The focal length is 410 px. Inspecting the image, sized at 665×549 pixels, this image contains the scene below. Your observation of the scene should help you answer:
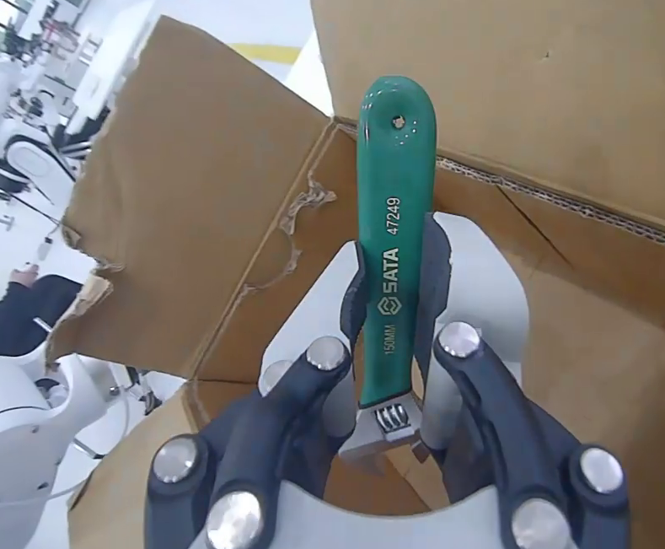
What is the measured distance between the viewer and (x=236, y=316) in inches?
12.90

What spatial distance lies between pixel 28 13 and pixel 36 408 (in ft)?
24.786

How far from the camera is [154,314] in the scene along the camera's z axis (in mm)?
304

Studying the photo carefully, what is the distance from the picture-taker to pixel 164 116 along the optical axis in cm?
25.6

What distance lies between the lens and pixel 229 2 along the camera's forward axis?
9.966 feet

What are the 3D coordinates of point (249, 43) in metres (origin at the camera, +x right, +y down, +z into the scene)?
(-0.548, -1.440, 2.548)

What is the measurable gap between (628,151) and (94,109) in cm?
208.7

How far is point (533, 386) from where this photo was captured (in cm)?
28.8

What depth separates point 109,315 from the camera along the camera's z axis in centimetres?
29.3

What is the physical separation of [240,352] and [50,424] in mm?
143

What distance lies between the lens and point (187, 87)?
0.254 metres

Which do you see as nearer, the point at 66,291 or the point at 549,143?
the point at 549,143

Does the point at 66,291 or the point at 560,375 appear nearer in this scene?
the point at 560,375

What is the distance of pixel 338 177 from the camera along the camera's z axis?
309 mm

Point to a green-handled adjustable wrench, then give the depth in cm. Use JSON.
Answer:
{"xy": [394, 175], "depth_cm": 11.3}

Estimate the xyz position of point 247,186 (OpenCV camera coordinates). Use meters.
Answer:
(-0.061, -0.060, 0.291)

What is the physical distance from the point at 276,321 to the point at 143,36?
6.085 ft

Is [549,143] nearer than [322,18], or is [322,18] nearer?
[549,143]
